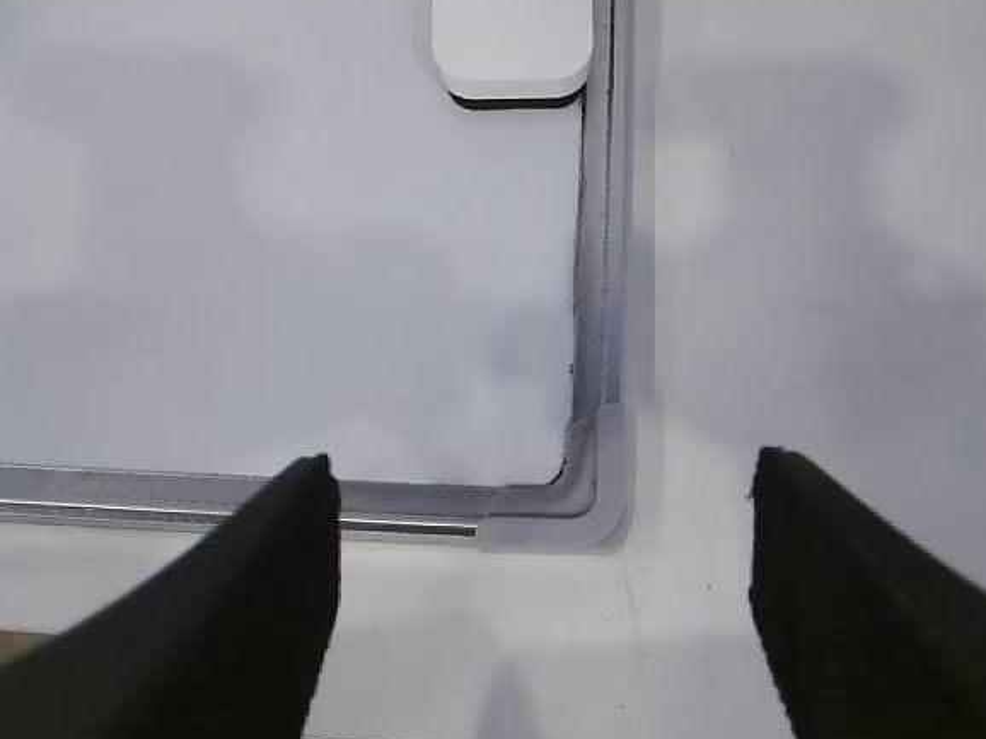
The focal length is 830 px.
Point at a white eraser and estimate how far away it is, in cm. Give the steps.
Pixel: (514, 33)
Opposite edges: (432, 27), (592, 27)
Size in the image = 592 - 432 = 160 px
Physical size: about 6.3 cm
Depth = focal length * physical size / size in the image = 830 * 6.3 / 160 = 32.7 cm
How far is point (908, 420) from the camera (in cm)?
29.7
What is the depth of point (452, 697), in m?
0.265
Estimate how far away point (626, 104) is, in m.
0.353
